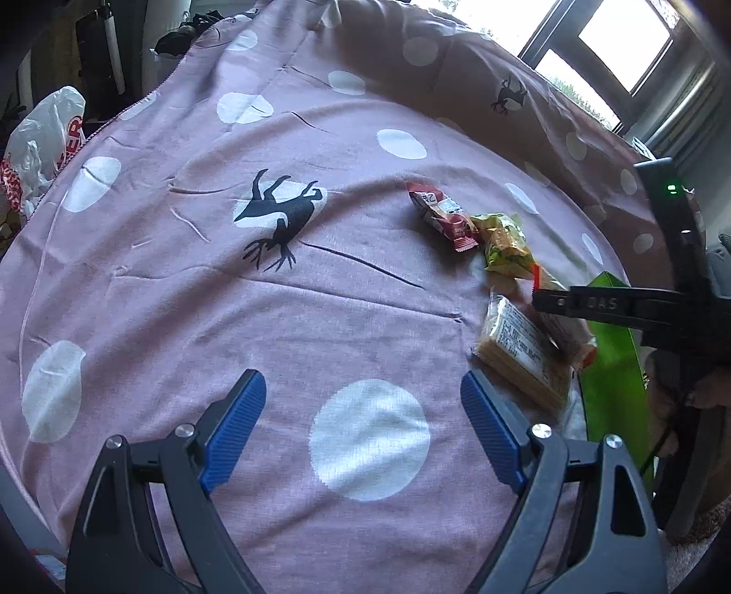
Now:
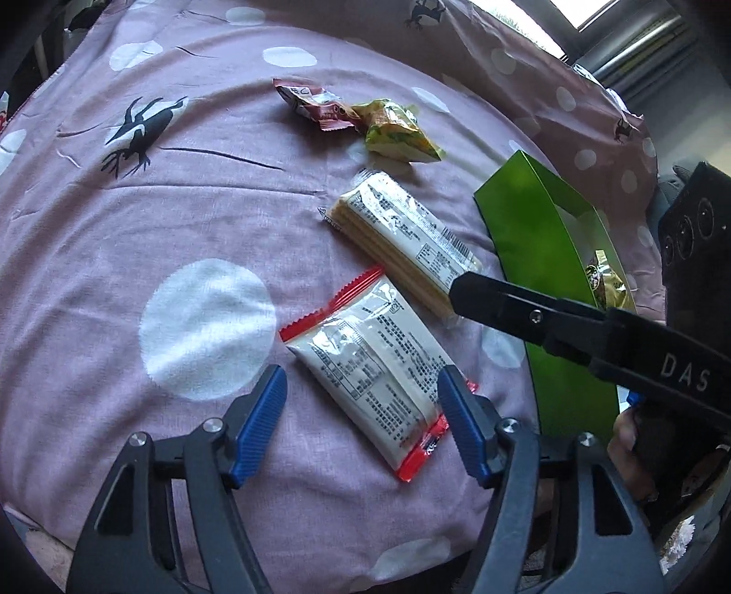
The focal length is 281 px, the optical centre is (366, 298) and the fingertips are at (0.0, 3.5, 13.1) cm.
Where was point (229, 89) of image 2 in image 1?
[361, 184]
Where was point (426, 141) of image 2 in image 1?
[533, 262]
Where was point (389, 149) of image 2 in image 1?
[504, 268]
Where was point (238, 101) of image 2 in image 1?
[370, 198]
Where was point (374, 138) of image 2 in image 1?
[496, 260]
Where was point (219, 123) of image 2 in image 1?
[356, 222]
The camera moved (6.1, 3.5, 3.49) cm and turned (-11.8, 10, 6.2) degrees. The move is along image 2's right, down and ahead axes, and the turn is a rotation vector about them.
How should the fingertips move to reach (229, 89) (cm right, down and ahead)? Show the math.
In image 1: (361, 184)
Lens distortion: too large to triangulate
Estimated depth: about 16.6 cm
Right of the camera: about -11.6 cm
Down from the camera: about -17.7 cm
From the fingertips = (right, down, depth) - fingertips = (-11.6, -17.7, 16.6) - (0.0, 3.5, 13.1) = (-11.6, -21.2, 3.5) cm
Between the fingers? no
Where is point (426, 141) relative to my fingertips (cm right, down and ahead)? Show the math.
In image 1: (533, 262)
Lens distortion: too large to triangulate
Estimated depth: about 20.9 cm
Right of the camera: about 5.1 cm
Down from the camera: about -13.4 cm
From the fingertips = (right, down, depth) - fingertips = (5.1, -13.4, 20.9) - (0.0, 3.5, 13.1) = (5.1, -16.9, 7.8) cm
Between the fingers? no
